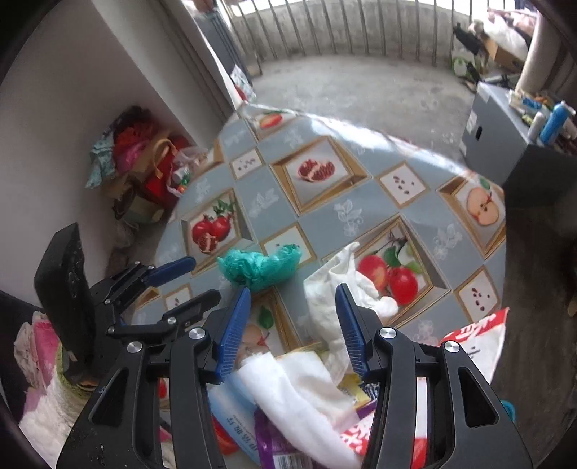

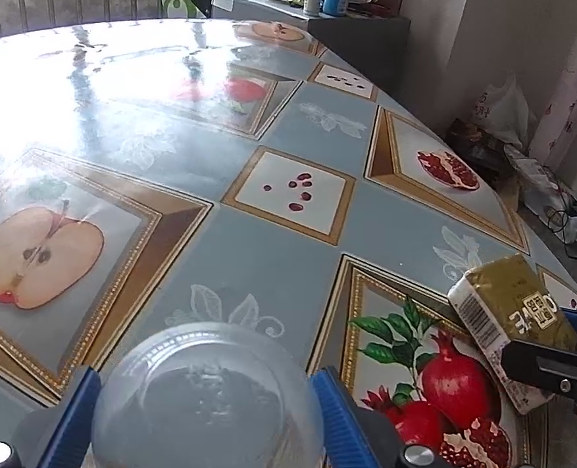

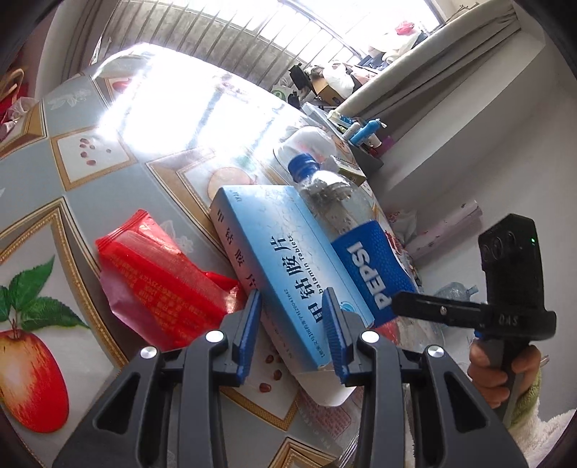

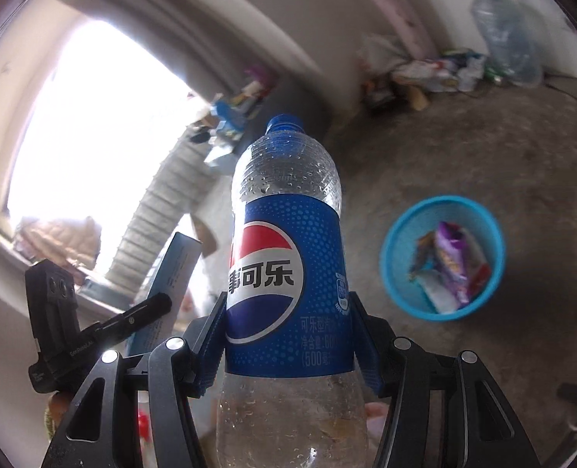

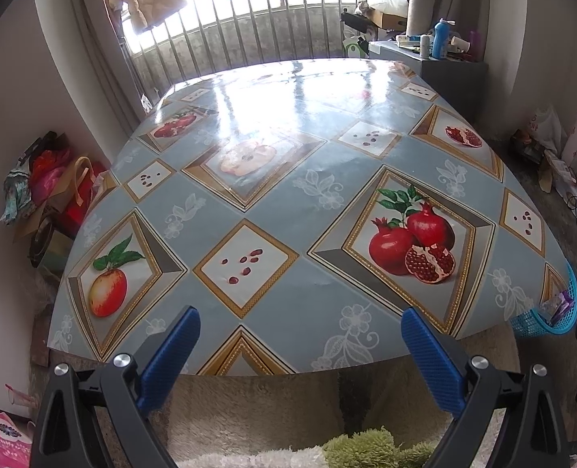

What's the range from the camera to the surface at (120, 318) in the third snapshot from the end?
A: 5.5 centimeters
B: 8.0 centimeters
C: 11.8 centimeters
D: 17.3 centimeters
B
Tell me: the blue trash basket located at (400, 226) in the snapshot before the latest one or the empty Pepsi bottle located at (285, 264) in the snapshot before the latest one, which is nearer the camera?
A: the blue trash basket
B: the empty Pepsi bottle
B
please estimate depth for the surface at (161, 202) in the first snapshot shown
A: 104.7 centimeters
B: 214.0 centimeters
A
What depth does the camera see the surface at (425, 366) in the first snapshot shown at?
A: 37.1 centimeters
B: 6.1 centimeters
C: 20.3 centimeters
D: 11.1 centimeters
B
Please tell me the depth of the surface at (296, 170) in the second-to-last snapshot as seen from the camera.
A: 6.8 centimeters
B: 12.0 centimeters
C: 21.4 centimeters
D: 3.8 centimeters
B
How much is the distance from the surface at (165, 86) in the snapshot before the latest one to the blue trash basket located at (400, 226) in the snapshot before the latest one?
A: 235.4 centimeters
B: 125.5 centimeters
A
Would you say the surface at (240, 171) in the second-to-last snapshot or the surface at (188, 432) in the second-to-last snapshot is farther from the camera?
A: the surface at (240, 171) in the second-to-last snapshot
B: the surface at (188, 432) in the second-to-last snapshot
A
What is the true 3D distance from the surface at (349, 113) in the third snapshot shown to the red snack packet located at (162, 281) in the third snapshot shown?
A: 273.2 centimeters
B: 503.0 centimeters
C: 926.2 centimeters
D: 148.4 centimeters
D
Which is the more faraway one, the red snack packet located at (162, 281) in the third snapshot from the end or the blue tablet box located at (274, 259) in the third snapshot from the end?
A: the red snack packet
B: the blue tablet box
B
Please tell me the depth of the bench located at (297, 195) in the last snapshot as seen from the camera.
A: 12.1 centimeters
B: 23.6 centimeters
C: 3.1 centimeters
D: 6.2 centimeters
B
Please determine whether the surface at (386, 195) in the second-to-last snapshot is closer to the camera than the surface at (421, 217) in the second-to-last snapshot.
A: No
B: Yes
A
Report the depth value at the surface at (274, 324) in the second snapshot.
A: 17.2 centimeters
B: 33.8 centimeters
A
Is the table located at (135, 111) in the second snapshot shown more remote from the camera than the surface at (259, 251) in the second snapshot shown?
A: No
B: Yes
B
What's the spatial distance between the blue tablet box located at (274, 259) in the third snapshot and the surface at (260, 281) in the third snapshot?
1.5 centimeters
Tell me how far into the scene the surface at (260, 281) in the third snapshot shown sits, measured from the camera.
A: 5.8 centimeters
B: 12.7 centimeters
B
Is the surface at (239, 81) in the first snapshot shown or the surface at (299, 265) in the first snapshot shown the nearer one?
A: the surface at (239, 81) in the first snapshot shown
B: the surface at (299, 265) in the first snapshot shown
B
